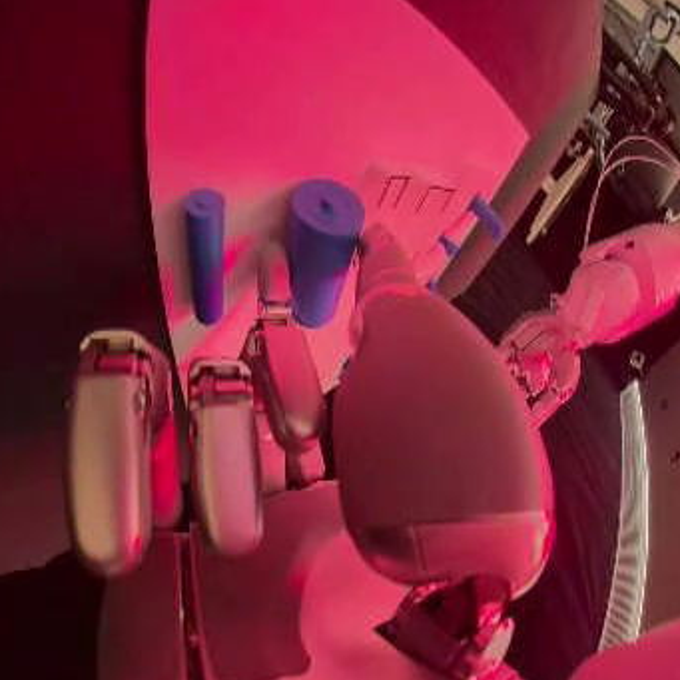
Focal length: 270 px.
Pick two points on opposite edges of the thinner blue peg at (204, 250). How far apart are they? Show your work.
True span ≈ 5.0 cm
Endpoints: (204, 190), (204, 324)
Apparent span = 324 - 190 = 134 px
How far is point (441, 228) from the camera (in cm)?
23.8
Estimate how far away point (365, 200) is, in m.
0.14
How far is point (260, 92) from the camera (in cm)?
7.4
